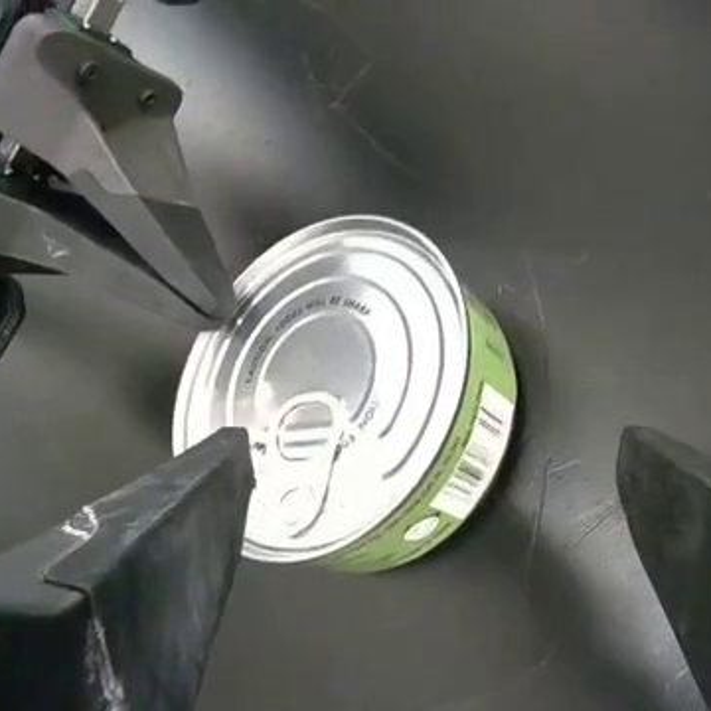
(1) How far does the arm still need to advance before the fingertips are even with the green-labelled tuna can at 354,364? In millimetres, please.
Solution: Approx. 40 millimetres.
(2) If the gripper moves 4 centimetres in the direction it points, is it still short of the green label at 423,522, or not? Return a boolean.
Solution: False
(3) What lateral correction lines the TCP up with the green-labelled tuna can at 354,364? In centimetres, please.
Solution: 1.9 centimetres left, approximately.
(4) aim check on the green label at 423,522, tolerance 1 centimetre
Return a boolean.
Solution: False
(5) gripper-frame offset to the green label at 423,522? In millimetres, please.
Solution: Go 3 millimetres left, 28 millimetres down and 22 millimetres forward.
